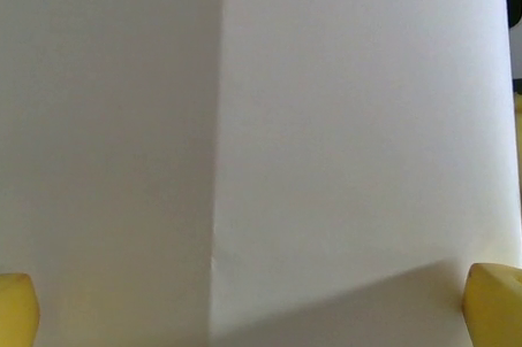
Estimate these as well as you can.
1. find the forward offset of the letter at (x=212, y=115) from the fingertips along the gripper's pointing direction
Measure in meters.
0.017 meters
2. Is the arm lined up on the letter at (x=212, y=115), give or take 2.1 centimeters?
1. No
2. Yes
1. No
